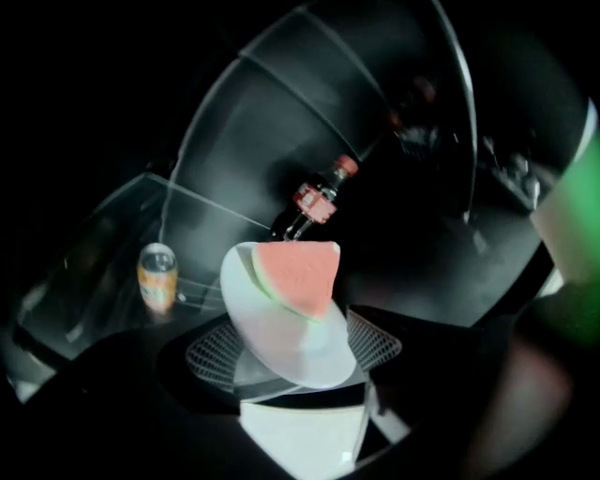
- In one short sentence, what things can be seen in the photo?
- There is a red-capped bottle of dark drink, an orange and white can, a watermelon slice and a white oval piece beneath it.
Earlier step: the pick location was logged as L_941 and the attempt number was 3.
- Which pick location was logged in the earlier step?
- Location L_941
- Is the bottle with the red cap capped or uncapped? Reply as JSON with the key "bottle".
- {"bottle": "capped"}
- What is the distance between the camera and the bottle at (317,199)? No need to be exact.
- 0.18 m
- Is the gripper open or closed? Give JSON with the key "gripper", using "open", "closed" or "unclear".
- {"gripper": "unclear"}
